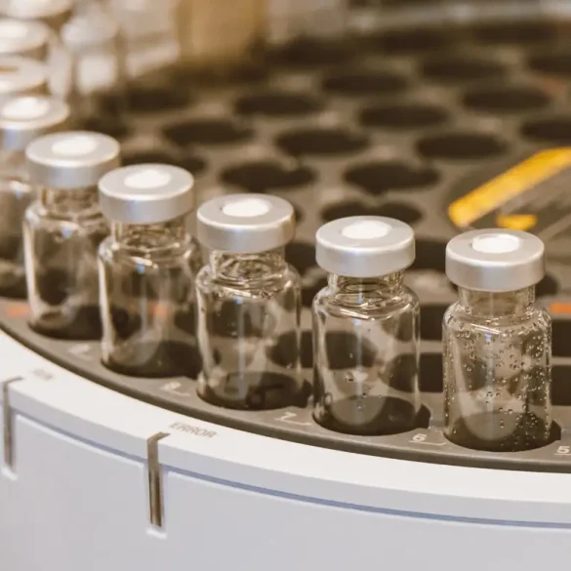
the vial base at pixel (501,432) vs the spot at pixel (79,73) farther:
the spot at pixel (79,73)
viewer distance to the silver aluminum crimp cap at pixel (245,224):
44.3 cm
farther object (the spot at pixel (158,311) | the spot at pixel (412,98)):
the spot at pixel (412,98)
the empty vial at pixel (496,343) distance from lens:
43.6 cm
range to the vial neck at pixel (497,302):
43.8 cm
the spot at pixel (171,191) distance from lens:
46.0 cm
